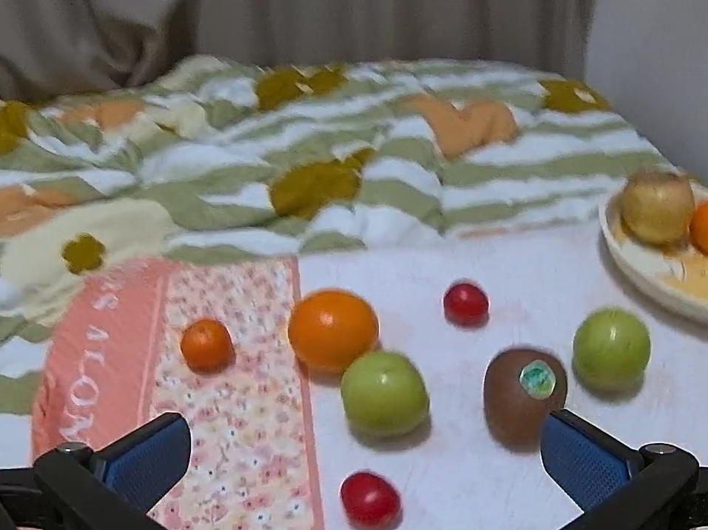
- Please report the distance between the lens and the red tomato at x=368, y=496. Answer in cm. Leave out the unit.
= 27.9
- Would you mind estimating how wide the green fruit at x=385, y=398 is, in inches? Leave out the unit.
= 1.9
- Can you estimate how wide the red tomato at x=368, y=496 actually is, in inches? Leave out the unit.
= 1.2
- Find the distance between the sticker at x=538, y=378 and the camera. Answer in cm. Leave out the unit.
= 31.4
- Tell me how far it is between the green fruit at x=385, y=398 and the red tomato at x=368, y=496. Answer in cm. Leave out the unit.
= 5.6
